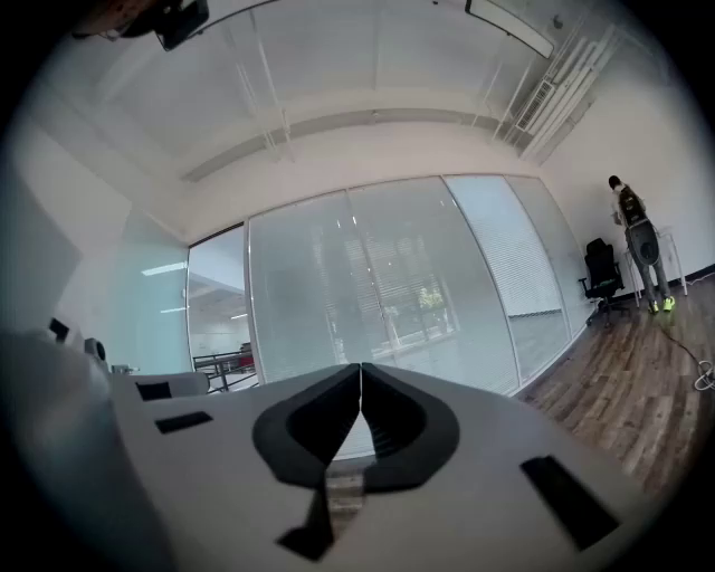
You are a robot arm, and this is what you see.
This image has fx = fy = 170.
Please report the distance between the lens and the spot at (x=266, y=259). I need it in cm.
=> 153.0
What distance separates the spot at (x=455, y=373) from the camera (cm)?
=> 123.8
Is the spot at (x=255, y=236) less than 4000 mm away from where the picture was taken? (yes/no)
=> Yes
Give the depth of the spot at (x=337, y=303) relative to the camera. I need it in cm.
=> 141.9
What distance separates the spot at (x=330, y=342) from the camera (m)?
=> 1.348
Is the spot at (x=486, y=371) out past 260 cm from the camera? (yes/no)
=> No
